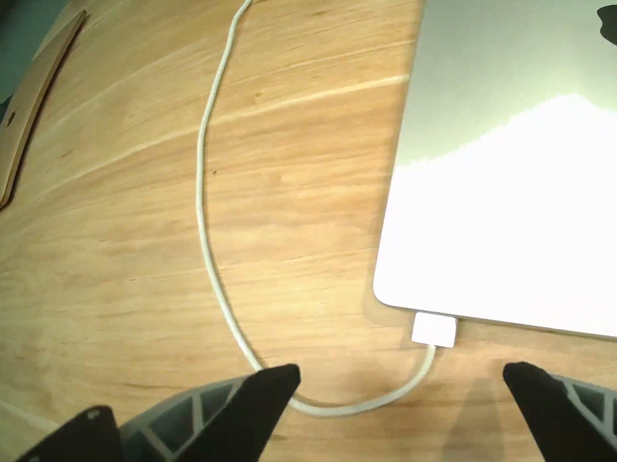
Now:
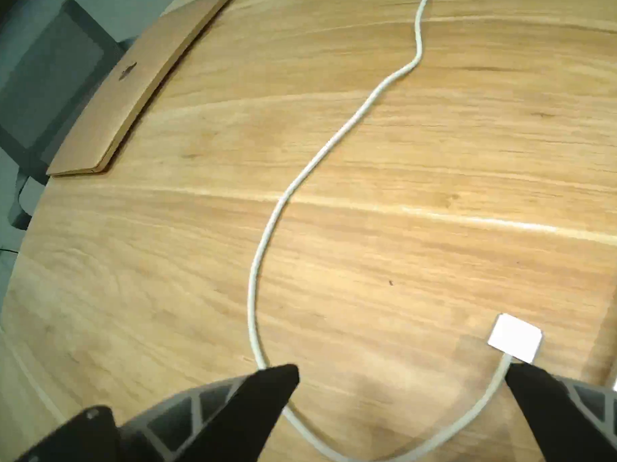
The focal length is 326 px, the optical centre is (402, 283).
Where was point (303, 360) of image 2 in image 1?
[172, 259]
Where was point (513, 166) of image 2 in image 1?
[299, 57]
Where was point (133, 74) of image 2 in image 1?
[17, 115]
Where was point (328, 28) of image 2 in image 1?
[157, 13]
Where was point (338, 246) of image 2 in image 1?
[180, 165]
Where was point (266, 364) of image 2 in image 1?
[147, 275]
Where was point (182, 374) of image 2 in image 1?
[93, 315]
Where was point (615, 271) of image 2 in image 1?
[384, 104]
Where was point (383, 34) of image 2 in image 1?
[197, 1]
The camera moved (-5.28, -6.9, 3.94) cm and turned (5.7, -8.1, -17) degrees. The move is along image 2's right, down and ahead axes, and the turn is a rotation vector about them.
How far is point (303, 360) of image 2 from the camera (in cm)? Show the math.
In image 1: (172, 259)
Lens distortion: too large to triangulate
Depth by eye ~ 15.9 cm
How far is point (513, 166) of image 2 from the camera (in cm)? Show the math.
In image 1: (299, 57)
Lens distortion: too large to triangulate
Depth by eye ~ 16.5 cm
